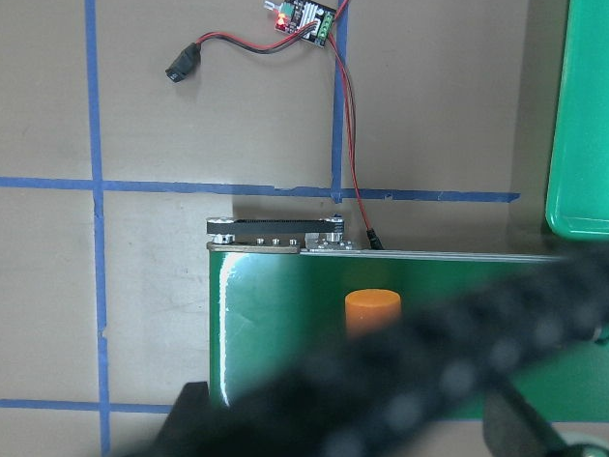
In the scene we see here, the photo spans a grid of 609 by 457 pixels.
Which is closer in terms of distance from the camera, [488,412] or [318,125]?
[488,412]

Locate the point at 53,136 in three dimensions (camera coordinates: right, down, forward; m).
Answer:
(-0.249, -0.091, 0.445)

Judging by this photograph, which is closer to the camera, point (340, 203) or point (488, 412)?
point (488, 412)

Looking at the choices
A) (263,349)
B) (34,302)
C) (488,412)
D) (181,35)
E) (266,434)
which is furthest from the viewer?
(34,302)

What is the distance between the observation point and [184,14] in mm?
428

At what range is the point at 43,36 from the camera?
0.43 metres

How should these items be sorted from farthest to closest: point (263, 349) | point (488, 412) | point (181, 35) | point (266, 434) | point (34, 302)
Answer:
point (34, 302), point (181, 35), point (263, 349), point (488, 412), point (266, 434)

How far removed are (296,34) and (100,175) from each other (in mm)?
237

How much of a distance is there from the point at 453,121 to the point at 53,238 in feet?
1.38

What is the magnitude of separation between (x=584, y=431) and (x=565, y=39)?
1.352ft

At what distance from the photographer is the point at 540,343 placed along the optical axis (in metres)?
0.15

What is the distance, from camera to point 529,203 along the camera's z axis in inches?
17.78

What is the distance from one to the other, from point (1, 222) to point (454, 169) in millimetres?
462

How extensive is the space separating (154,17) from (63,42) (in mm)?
92

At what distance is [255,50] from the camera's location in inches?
16.97

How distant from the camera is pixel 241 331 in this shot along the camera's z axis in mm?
399

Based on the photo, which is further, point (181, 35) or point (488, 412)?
point (181, 35)

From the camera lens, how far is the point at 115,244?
1.509 ft

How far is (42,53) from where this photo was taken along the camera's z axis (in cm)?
43.4

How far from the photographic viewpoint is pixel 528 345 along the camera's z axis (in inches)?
5.72

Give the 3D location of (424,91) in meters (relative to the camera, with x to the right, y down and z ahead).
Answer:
(0.118, -0.134, 0.437)

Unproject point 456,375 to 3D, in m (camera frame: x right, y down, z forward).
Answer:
(0.045, 0.043, 0.132)

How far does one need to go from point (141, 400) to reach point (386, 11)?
471 mm
